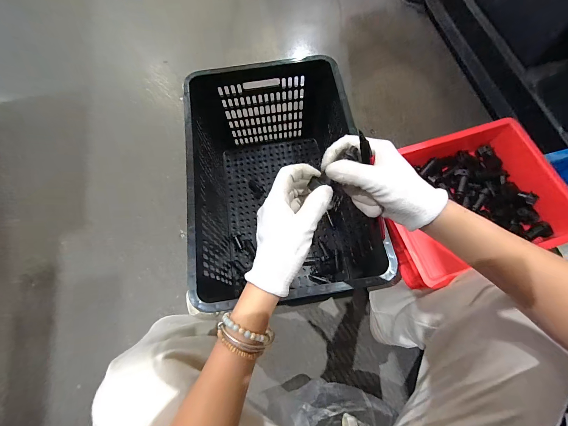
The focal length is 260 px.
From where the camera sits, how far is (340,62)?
41.49 inches

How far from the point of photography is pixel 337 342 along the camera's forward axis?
0.70 meters

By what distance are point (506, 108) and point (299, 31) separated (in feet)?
2.88

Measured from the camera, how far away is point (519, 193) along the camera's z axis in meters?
0.53

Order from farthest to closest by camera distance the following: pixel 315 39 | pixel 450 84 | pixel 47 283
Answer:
pixel 315 39 > pixel 450 84 > pixel 47 283

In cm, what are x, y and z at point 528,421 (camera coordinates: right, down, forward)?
(26.2, 22.4, 27.8)

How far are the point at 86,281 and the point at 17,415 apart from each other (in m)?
0.38

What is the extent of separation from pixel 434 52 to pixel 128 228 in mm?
1353

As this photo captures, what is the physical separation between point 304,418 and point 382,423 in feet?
0.49

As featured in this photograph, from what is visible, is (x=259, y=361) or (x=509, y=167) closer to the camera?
(x=509, y=167)

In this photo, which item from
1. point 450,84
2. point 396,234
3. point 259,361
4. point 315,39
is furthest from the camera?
point 315,39

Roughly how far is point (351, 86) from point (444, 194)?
3.105 ft

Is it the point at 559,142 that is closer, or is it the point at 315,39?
the point at 559,142

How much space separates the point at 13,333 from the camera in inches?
28.96

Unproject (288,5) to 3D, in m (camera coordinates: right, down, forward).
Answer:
(0.022, -0.983, 1.229)

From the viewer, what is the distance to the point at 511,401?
0.937 feet

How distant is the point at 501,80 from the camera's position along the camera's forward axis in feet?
2.85

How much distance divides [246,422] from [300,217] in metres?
0.27

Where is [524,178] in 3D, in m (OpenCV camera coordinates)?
(0.503, -0.072, 0.542)

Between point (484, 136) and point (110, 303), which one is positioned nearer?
point (484, 136)

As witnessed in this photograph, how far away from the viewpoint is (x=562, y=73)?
0.70 m

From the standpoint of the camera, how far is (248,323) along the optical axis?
239 mm

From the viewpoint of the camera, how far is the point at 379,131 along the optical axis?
92.9 centimetres
